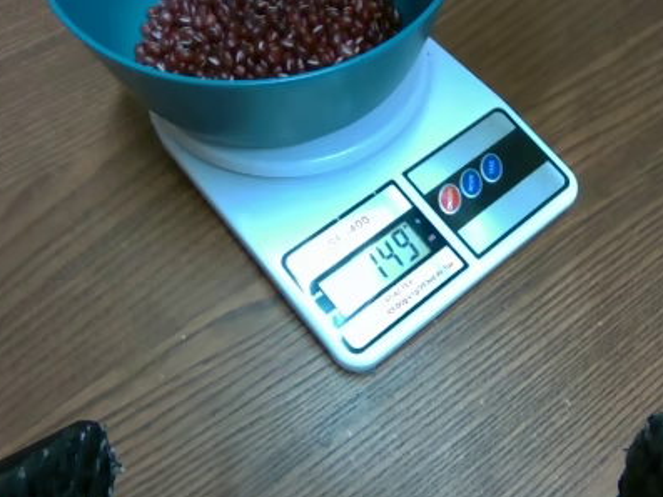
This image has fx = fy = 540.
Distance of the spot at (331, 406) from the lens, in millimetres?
~236 millimetres
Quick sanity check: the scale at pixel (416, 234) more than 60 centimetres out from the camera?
no
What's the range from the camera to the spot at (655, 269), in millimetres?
~257 millimetres
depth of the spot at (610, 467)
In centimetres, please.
~22 centimetres
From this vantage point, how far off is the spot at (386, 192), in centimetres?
~26 centimetres
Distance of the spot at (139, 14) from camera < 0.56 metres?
yes
